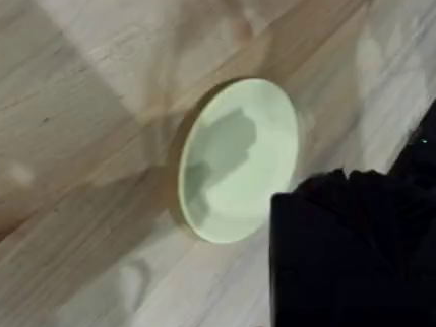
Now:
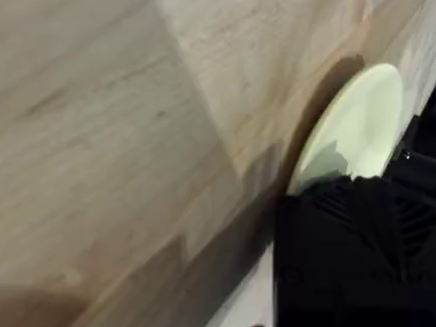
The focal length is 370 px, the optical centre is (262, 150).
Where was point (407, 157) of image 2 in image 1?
[423, 142]
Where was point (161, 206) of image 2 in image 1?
[64, 170]
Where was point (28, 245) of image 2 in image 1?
out of view
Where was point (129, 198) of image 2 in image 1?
[37, 164]
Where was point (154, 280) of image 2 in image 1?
[75, 215]
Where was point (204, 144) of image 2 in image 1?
[90, 135]
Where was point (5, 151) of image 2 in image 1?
out of view
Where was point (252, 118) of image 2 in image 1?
[135, 117]
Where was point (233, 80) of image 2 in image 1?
[103, 96]
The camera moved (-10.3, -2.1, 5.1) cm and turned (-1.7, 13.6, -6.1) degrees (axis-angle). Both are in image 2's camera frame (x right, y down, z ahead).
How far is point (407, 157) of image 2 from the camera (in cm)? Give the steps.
Same point in image 1: (423, 142)
Lens distortion: small
Without the rotation = (423, 142) rotated by (1.7, -13.6, 6.1) degrees = (327, 143)
Parallax in x = 327 - 407 = -80 px
Pixels from centre = 327 - 262 = 65 px
Depth = (focal length · move right - pixels from centre · move ahead) / parallax = (370 · (-10.3) - 65 · 5.1) / (-80) = (-3811 - 331.5) / (-80) = -4142.5 / (-80) = 51.8 cm
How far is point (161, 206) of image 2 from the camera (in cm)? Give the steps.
Same point in image 1: (64, 170)
Lens distortion: small
Without the rotation = (64, 170) rotated by (1.7, -13.6, 6.1) degrees = (-69, 131)
Parallax in x = -69 - 161 = -230 px
Pixels from centre = -69 - 262 = -331 px
Depth = (focal length · move right - pixels from centre · move ahead) / parallax = (370 · (-10.3) - (-331) · 5.1) / (-230) = (-3811 - (-1688.1)) / (-230) = -2122.9 / (-230) = 9.2 cm
